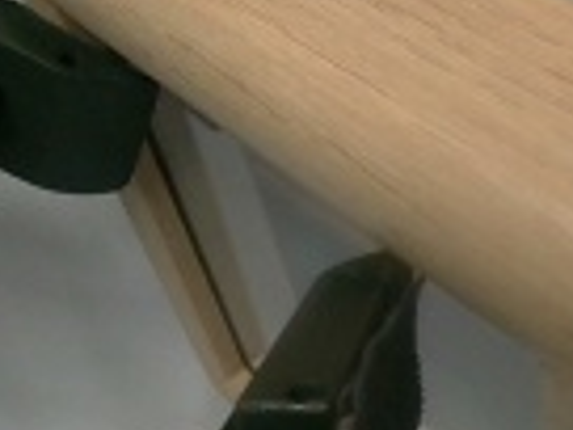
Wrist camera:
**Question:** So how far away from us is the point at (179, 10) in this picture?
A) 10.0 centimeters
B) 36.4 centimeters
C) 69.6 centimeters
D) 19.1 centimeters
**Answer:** A) 10.0 centimeters

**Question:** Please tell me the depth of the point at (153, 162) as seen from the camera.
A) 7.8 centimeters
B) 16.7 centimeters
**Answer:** B) 16.7 centimeters

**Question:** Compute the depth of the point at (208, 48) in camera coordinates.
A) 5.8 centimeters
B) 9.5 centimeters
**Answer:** B) 9.5 centimeters

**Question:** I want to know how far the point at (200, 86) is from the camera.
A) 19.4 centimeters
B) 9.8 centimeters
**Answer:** B) 9.8 centimeters

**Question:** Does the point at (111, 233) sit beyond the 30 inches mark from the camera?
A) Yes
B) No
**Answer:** B) No

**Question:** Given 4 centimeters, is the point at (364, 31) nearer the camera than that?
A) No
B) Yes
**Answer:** A) No

